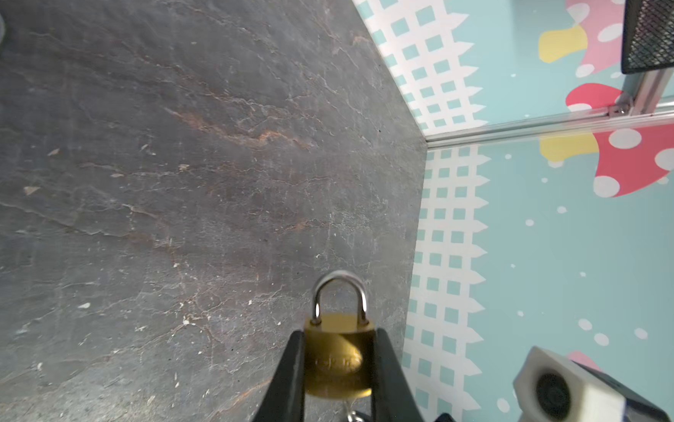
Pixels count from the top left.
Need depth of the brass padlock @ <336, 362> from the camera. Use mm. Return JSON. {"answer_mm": 79}
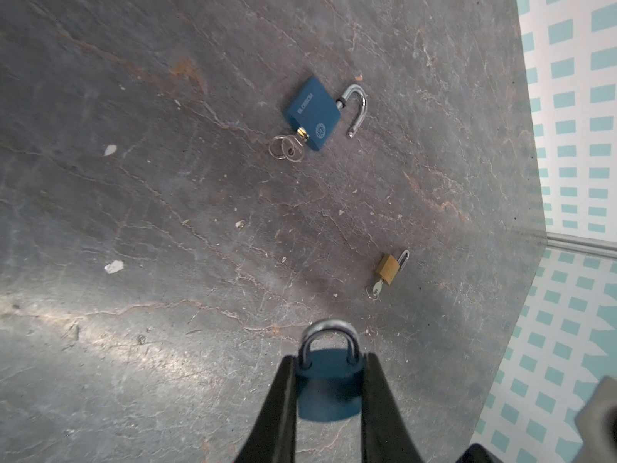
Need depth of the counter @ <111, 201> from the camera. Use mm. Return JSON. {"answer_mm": 147}
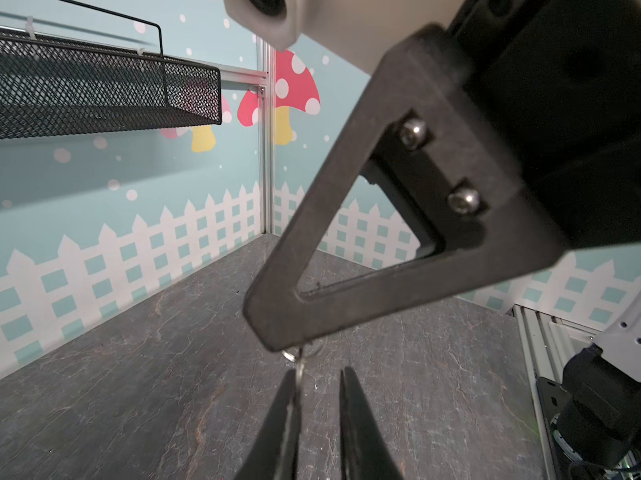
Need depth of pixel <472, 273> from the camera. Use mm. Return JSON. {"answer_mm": 68}
